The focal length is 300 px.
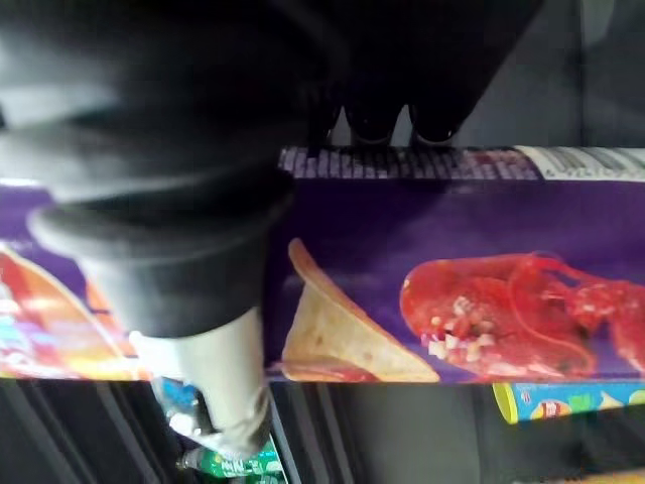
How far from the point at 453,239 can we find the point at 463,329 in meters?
0.023

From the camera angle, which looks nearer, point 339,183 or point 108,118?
point 108,118

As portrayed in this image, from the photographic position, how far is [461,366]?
8.1 centimetres

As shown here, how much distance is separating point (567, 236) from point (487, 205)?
0.021 m

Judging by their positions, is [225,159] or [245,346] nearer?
[225,159]

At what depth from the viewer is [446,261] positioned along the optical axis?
7.7 centimetres

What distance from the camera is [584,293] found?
7.6cm

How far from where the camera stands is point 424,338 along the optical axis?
0.258ft

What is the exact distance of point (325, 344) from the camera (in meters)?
0.081

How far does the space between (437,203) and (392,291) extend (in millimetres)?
25

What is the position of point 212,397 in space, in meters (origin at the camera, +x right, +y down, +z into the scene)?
(-0.023, 0.033, 0.070)

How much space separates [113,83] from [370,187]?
2.20 inches

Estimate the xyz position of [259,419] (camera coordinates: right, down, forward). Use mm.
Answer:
(-14, 43, 79)

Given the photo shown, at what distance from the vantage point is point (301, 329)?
81mm

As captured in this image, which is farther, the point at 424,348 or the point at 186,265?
the point at 424,348

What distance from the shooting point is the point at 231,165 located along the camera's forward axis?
49mm

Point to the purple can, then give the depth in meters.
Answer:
(454, 292), 0.077 meters

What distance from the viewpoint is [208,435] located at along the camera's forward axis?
74mm
